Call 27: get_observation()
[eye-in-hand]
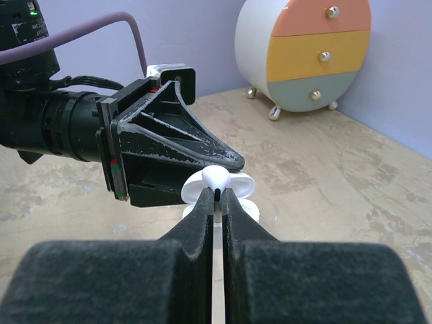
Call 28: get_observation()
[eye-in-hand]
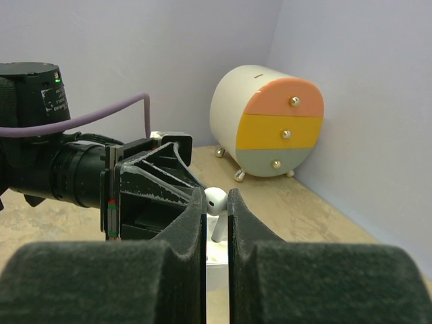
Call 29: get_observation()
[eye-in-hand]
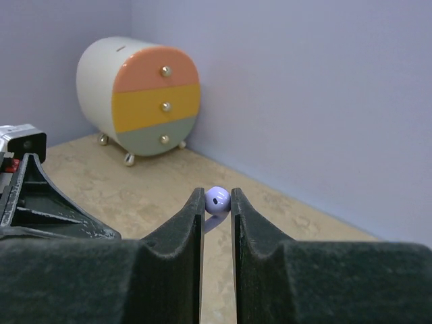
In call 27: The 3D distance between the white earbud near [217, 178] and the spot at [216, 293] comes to 0.20 m.
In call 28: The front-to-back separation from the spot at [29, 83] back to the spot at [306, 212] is 0.39 m.
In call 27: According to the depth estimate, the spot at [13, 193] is 0.42 m from the camera.
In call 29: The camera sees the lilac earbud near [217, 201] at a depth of 0.14 m.
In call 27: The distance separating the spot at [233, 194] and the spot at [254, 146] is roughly 0.39 m.
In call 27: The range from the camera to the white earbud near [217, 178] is 0.14 m.
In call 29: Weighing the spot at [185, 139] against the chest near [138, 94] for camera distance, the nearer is the chest near [138, 94].
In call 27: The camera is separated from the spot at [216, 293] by 0.29 m.
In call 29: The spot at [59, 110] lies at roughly 0.65 m from the camera.
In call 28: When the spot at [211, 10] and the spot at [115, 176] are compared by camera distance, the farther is the spot at [211, 10].
